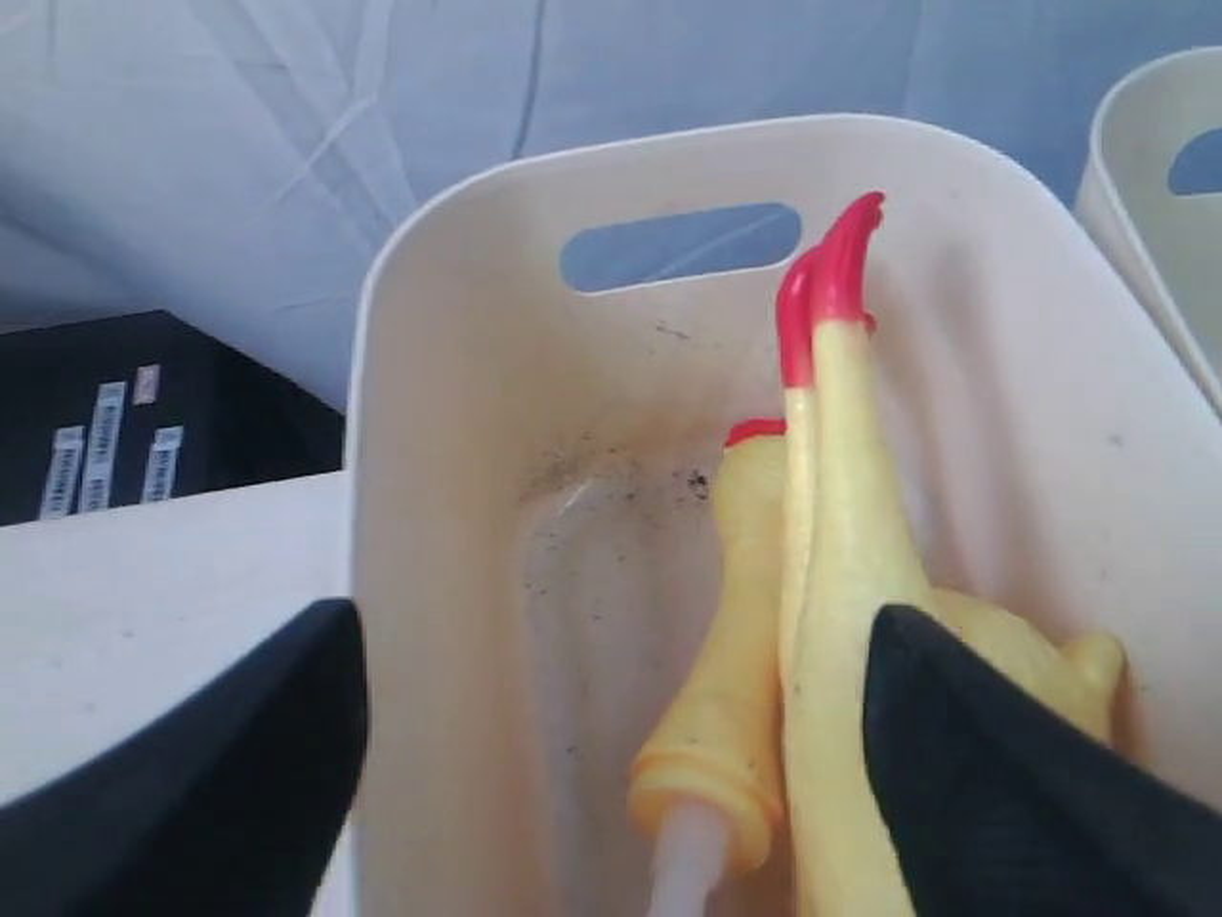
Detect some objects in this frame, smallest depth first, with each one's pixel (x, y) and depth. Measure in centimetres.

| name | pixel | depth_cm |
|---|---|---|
| yellow rubber chicken | [850, 549] | 21.5 |
| yellow rubber chicken | [705, 786] | 22.8 |
| yellow rubber chicken | [793, 306] | 25.9 |
| white plastic bin | [1167, 245] | 32.7 |
| white plastic bin | [535, 556] | 34.2 |
| black box | [142, 407] | 64.9 |

